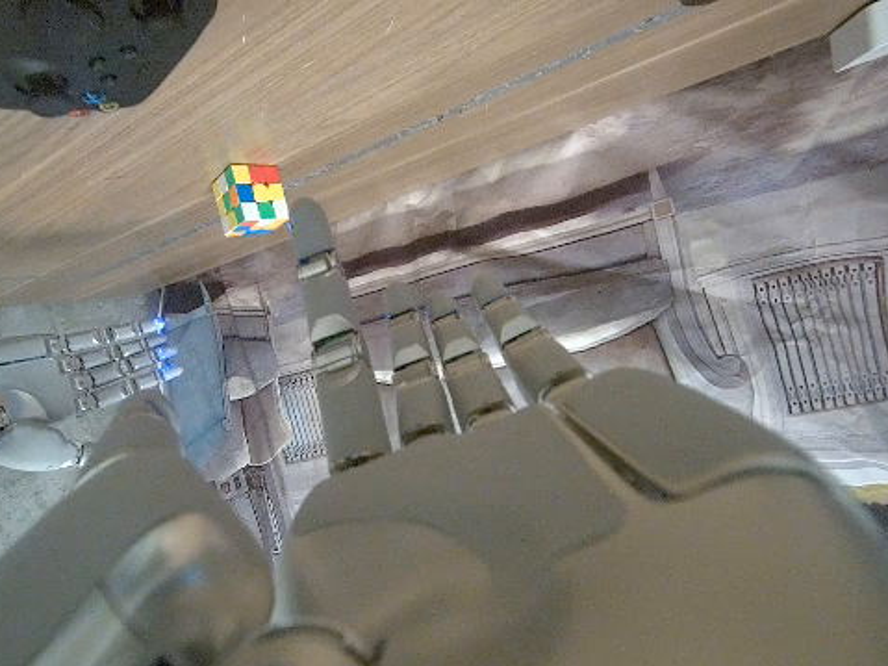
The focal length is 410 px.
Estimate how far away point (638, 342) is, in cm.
61.1
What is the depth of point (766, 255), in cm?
57.5
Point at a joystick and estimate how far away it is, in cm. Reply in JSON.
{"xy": [15, 45], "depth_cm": 15.5}
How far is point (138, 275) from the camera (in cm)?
83.2
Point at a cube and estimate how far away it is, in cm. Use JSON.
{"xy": [251, 197], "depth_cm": 43.8}
